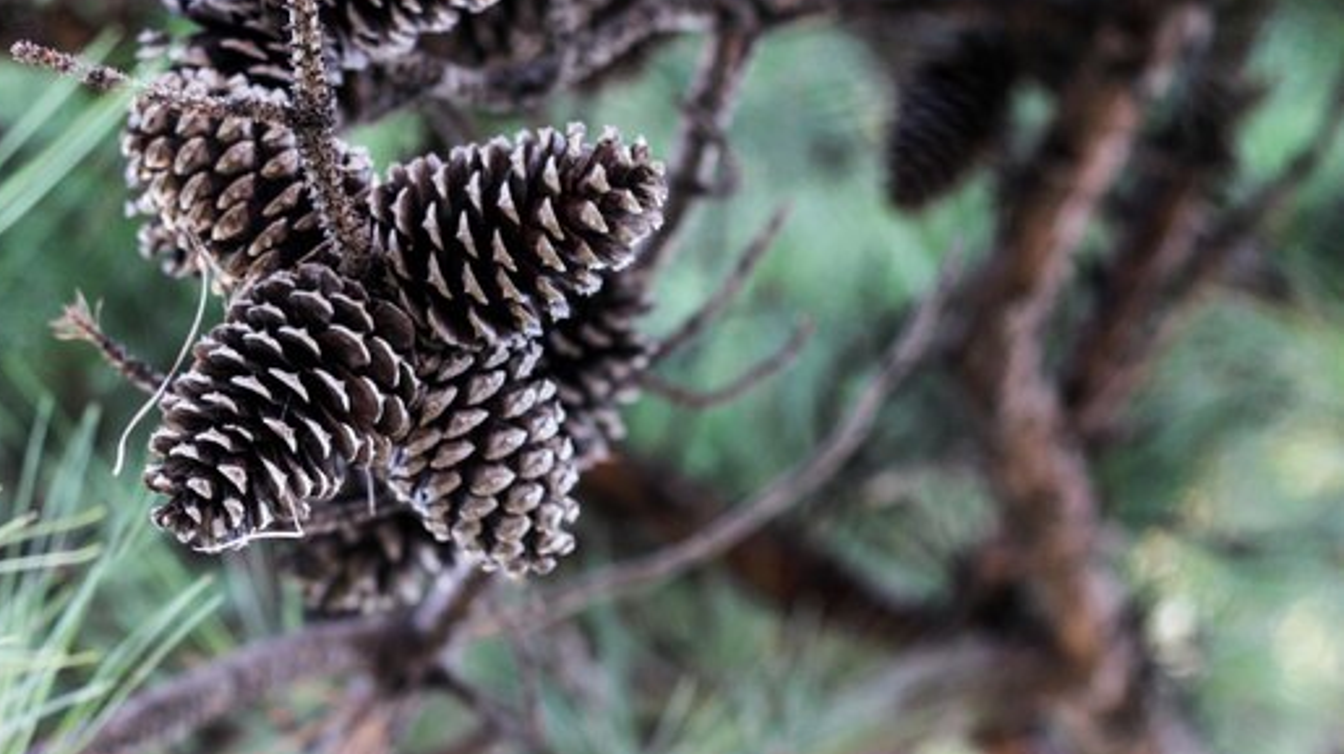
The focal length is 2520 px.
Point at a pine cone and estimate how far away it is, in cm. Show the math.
Location: (512, 228)
Edge pixels: (390, 267), (661, 181)
Span in the image = sqrt((661 - 390)^2 + (267 - 181)^2) = 284 px
Actual span ≈ 7.1 cm
Distance = focal length * actual span / span in the image = 2520 * 7.1 / 284 = 63.0 cm
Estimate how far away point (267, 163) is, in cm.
64.7
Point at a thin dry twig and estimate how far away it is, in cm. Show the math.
Location: (152, 90)
Edge pixels: (11, 53), (290, 121)
Span in the image = sqrt((290 - 11)^2 + (121 - 53)^2) = 287 px
Actual span ≈ 6.8 cm
Distance = focal length * actual span / span in the image = 2520 * 6.8 / 287 = 59.7 cm
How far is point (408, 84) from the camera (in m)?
0.712
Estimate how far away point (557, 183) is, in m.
0.619
